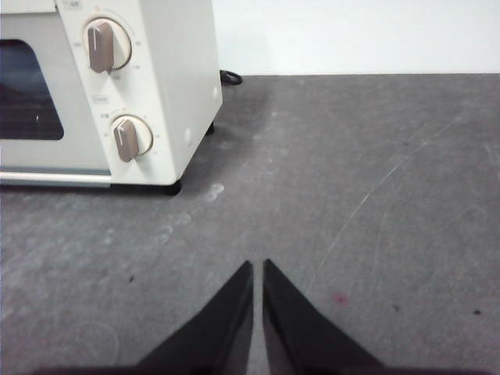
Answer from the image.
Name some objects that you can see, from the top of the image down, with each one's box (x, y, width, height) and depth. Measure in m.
white toaster oven: [0, 0, 222, 186]; 0.288 m
black power cord: [220, 70, 23, 16]; 0.666 m

